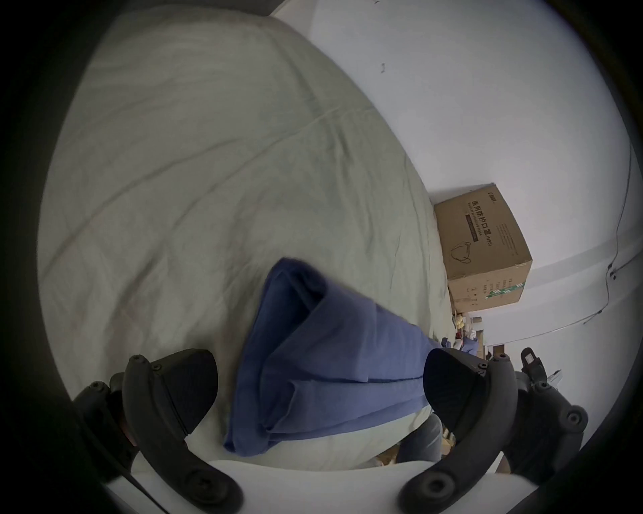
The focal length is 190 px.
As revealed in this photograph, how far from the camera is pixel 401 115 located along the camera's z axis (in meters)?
0.74

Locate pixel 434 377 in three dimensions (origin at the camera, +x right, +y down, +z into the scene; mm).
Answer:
(53, 57, 68)

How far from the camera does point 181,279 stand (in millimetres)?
85

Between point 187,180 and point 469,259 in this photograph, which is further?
point 469,259

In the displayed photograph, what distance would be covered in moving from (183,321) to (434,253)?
0.77 m

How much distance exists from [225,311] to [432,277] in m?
0.57

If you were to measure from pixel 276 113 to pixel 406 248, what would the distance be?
337 millimetres

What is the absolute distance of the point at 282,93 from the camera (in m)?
0.20

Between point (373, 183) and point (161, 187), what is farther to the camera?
point (373, 183)

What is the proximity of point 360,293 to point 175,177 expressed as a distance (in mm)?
197

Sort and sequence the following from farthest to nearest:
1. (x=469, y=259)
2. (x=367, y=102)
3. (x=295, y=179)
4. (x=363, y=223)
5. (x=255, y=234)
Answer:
(x=469, y=259)
(x=367, y=102)
(x=363, y=223)
(x=295, y=179)
(x=255, y=234)

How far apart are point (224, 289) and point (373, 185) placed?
0.995ft

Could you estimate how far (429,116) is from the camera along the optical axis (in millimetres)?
690

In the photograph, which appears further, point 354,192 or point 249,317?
point 354,192

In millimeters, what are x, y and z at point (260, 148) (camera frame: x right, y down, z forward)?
(-56, -101, 150)

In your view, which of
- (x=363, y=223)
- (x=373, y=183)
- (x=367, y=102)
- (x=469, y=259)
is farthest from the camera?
(x=469, y=259)

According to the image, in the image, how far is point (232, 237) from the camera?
4.53 inches

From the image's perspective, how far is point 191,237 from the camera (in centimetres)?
9.4

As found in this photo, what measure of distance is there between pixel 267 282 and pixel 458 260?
1.03 m

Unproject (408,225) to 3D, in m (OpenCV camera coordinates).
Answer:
(0.212, -0.080, 0.433)

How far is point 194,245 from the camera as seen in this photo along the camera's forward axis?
0.10 metres

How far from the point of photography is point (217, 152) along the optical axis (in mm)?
117

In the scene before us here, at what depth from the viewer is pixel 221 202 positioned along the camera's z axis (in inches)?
4.49
